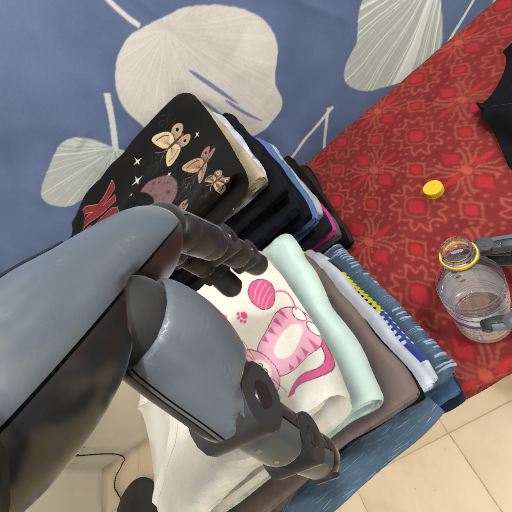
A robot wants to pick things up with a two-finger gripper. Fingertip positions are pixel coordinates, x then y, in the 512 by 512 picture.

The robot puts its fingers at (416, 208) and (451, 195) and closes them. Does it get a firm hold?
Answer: No

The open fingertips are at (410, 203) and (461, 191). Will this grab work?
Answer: No

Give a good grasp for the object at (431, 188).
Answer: [[417, 197], [451, 184]]

